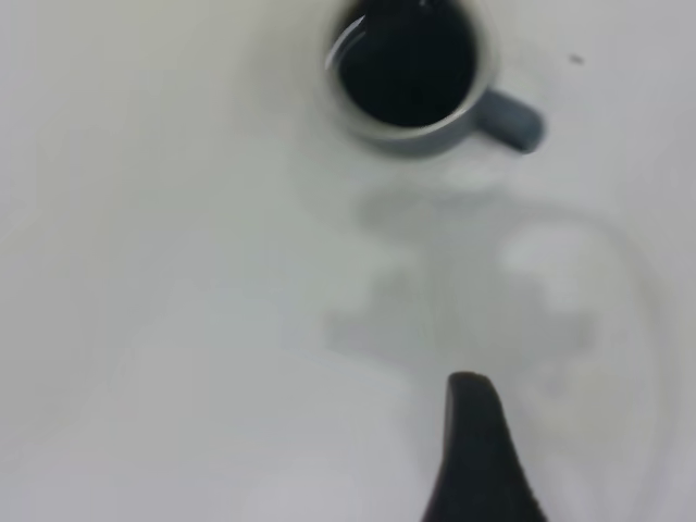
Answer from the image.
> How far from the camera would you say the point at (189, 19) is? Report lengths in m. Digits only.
0.420
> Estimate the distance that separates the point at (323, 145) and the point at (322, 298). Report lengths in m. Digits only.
0.099
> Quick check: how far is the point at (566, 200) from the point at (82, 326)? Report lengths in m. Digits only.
0.328
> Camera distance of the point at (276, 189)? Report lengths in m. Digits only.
0.428
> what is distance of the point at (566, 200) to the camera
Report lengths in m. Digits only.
0.406
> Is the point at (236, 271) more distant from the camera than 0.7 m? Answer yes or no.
No.
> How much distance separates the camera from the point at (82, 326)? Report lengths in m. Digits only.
0.457
